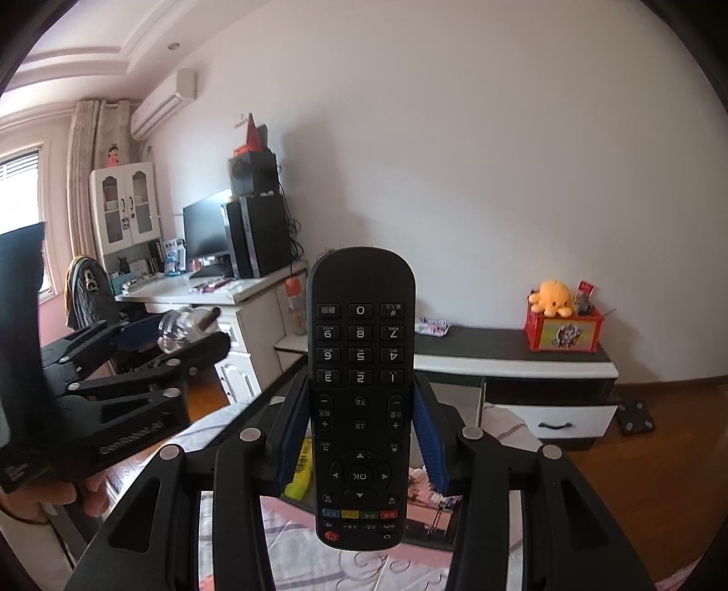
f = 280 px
Q: Say which is nearer to the lens: the spot at (187, 281) or the spot at (483, 326).
A: the spot at (187, 281)
B: the spot at (483, 326)
A: B: the spot at (483, 326)
Q: Check whether the spot at (267, 199) lies at a greater depth than the spot at (306, 506).
A: Yes
B: No
A: A: Yes
Q: How far does the spot at (187, 281) sit from the spot at (267, 199)?
A: 7 inches
B: 14 inches
C: 29 inches
D: 61 inches
A: C: 29 inches
Q: Measure the spot at (483, 326) to the spot at (370, 385), straight line.
A: 80 inches
B: 31 inches
C: 50 inches
D: 19 inches
A: C: 50 inches
Q: Range to the spot at (370, 385)?
A: 8 inches
B: 4 inches
A: B: 4 inches
Q: What's the depth of the spot at (245, 158) in this frame?
A: 85 inches
B: 41 inches
A: B: 41 inches
Q: What's the distance between the spot at (375, 299) and the spot at (306, 506)?
A: 14 inches
B: 8 inches
C: 3 inches
D: 4 inches
A: B: 8 inches
Q: What's the distance to the spot at (375, 299) from the camera position?
A: 9 inches
B: 4 inches
A: B: 4 inches
